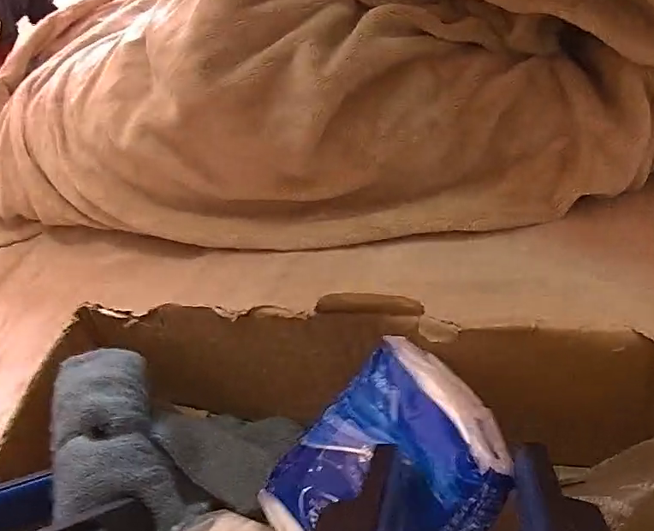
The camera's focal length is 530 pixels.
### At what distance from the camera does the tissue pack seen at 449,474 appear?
10.9 cm

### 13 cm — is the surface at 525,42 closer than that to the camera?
nope

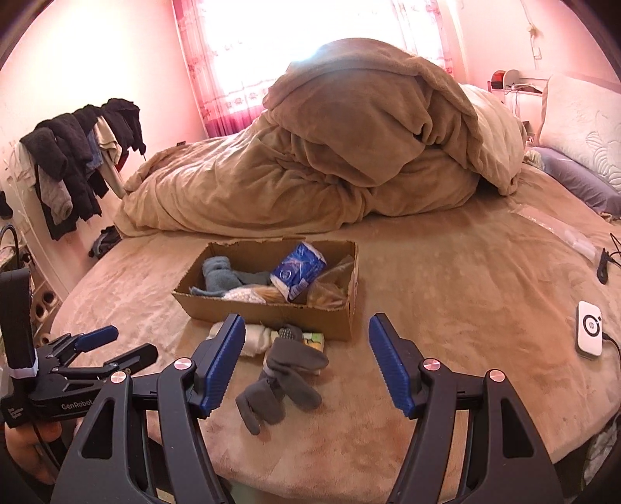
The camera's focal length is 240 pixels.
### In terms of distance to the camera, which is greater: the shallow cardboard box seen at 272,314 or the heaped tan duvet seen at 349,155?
the heaped tan duvet

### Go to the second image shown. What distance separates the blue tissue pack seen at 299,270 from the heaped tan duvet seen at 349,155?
21.5 cm

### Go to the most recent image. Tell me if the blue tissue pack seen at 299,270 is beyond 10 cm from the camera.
yep

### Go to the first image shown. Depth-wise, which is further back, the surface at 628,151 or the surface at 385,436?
the surface at 628,151

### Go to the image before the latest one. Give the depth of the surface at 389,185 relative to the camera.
30.8 cm

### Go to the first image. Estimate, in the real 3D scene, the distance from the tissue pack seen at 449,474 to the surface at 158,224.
34.8 cm

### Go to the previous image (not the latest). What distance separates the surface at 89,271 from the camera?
45.7 cm

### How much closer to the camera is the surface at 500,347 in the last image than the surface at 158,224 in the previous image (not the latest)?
20.4 cm

